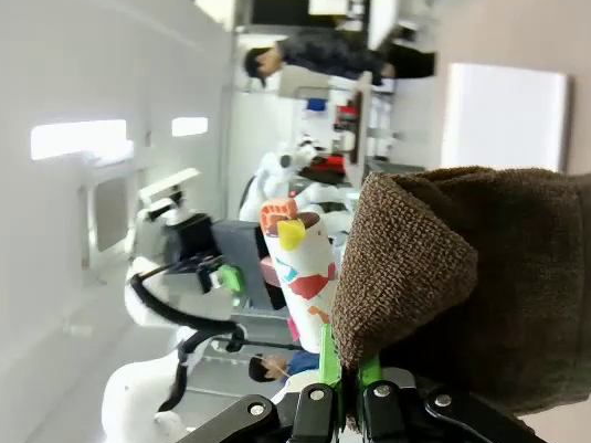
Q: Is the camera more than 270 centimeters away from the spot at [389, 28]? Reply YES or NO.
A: NO
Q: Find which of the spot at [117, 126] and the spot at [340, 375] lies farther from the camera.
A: spot at [117, 126]
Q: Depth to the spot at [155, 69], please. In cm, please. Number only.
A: 323
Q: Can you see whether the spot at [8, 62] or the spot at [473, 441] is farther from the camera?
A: spot at [8, 62]
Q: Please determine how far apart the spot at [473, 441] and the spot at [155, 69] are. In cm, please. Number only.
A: 368
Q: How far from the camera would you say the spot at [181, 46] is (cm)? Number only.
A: 371
